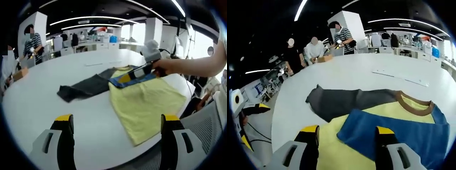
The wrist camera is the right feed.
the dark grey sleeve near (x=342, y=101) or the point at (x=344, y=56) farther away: The point at (x=344, y=56)
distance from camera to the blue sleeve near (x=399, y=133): 4 inches
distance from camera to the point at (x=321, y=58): 44 inches
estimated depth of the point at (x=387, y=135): 3 inches
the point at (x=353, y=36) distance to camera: 81 inches
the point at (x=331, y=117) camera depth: 7 inches
